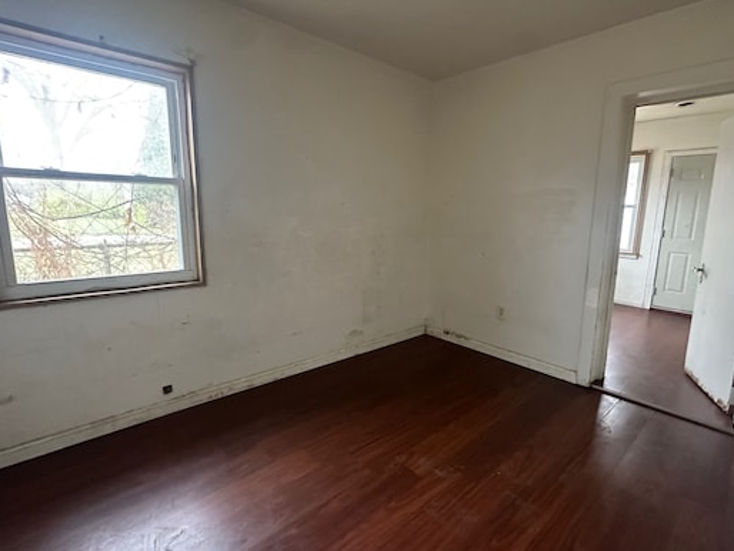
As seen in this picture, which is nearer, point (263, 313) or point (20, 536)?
point (20, 536)

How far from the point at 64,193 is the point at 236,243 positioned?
3.02 ft

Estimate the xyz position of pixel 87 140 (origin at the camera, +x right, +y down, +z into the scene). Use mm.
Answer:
(-1465, -716, 2071)

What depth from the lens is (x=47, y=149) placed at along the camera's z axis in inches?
77.6

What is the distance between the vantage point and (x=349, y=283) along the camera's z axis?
132 inches

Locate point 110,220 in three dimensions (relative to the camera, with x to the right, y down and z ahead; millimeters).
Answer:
(-1430, -312, 2201)

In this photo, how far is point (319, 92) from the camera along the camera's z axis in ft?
9.46

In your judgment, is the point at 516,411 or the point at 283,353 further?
the point at 283,353

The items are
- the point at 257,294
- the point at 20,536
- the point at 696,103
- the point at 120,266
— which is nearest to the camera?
the point at 20,536

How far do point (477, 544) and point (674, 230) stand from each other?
17.3 feet

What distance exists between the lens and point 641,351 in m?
3.57

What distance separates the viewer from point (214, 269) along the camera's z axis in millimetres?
2563

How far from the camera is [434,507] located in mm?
1720

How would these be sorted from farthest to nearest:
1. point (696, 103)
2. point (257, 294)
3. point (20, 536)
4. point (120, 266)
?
1. point (696, 103)
2. point (257, 294)
3. point (120, 266)
4. point (20, 536)

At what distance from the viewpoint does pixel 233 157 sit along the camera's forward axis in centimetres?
254

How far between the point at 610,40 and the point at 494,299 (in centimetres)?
210

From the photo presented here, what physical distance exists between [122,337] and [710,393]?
13.1 feet

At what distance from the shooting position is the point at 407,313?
390cm

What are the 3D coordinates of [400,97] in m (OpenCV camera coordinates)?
(0.32, -1.64, 3.45)

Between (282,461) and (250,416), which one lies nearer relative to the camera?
(282,461)

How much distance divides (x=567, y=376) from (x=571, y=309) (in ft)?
1.77

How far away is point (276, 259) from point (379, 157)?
1.33 m

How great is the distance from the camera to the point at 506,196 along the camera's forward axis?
3229 mm
